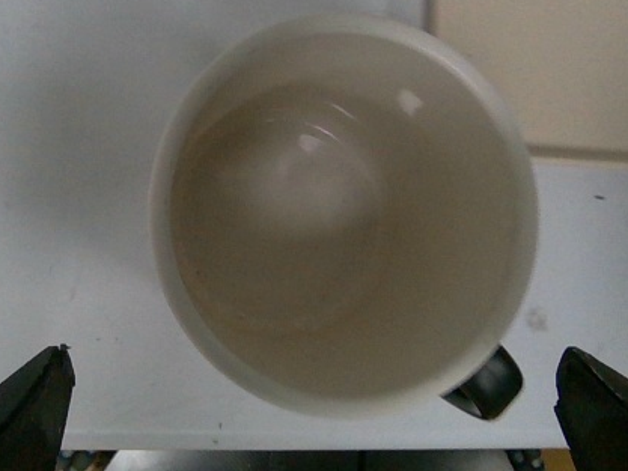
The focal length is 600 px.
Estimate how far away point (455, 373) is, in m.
0.138
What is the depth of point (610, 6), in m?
0.244
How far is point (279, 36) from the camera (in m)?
0.134
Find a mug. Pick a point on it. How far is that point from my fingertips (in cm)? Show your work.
Where the fingertips would meet: at (300, 341), depth ≈ 10.2 cm
Mug: at (344, 190), depth ≈ 22.2 cm
Forward = object depth - fingertip depth = 22.2 - 10.2 = 12.0 cm
Right of the fingertips ≈ 2.6 cm
Down from the fingertips ≈ -3.0 cm
Distance = √(forward² + right² + down²) = √(12.0² + 2.6² + (-3.0)²) = 12.6 cm
